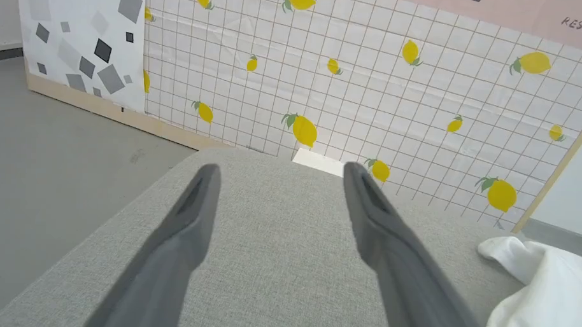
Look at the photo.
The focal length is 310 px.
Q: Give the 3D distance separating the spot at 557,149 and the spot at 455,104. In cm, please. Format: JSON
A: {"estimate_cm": 28.5}
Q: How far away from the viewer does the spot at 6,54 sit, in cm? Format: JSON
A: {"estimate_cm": 142.8}
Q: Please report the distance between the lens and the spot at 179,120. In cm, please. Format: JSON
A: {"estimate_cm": 109.0}
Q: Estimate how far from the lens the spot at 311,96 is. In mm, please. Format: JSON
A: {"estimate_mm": 937}
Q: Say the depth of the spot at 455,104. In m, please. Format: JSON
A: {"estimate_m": 0.856}
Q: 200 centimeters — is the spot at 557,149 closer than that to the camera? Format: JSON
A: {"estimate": true}
